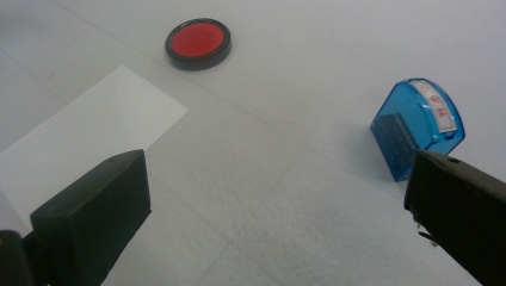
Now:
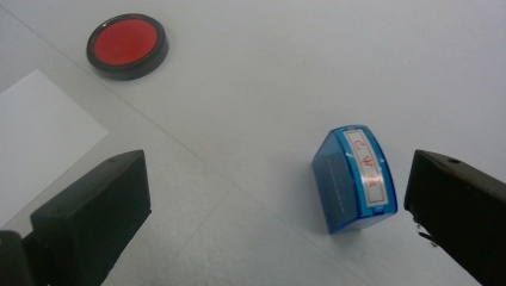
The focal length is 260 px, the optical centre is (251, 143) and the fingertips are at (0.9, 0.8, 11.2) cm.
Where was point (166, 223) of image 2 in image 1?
[249, 177]
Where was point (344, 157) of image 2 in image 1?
[412, 101]
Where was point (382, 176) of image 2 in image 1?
[449, 110]
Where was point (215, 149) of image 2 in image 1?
[283, 119]
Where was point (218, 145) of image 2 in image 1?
[286, 116]
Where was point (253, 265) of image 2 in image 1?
[331, 207]
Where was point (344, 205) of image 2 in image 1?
[413, 142]
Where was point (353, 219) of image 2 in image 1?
[427, 146]
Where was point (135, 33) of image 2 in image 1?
[205, 33]
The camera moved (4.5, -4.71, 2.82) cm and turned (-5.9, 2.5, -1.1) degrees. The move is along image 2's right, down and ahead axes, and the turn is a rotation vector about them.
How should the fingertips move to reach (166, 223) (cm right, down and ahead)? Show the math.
Same point in image 1: (249, 177)
Lens distortion: small
With the camera's turn undone = (249, 177) rotated by (5.9, -2.5, 1.1) degrees = (237, 150)
Parallax in y = 150 - 223 = -73 px
Pixels from centre = 150 - 143 = 7 px
Depth = (focal length * move down - pixels from centre * move ahead) / parallax = (260 * (-4.71) - 7 * 2.82) / (-73) = (-1224.6 - 19.74) / (-73) = -1244.34 / (-73) = 17.0 cm
Right of the camera = (x - centre x) * depth / focal length = (166 - 251) * 17.0 / 260 = -5.6 cm
Down from the camera = (y - centre y) * depth / focal length = (223 - 143) * 17.0 / 260 = 5.2 cm
Offset = (right, down, depth) - fingertips = (-5.6, 5.2, 17.0) - (0.9, 0.8, 11.2) = (-6.5, 4.4, 5.8) cm
Would the fingertips close on that exact spot? no
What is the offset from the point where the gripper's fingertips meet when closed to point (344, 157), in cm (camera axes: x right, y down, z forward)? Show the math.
Same point in image 1: (412, 101)
Lens distortion: small
With the camera's turn undone = (412, 101) rotated by (5.9, -2.5, 1.1) degrees = (401, 77)
Parallax in y = 77 - 157 = -80 px
Pixels from centre = 77 - 143 = -66 px
Depth = (focal length * move down - pixels from centre * move ahead) / parallax = (260 * (-4.71) - (-66) * 2.82) / (-80) = (-1224.6 - (-186.12)) / (-80) = -1038.48 / (-80) = 13.0 cm
Right of the camera = (x - centre x) * depth / focal length = (344 - 251) * 13.0 / 260 = 4.7 cm
Down from the camera = (y - centre y) * depth / focal length = (157 - 143) * 13.0 / 260 = 0.7 cm
Offset = (right, down, depth) - fingertips = (4.7, 0.7, 13.0) - (0.9, 0.8, 11.2) = (3.8, -0.1, 1.8) cm
Would the fingertips close on that exact spot? no
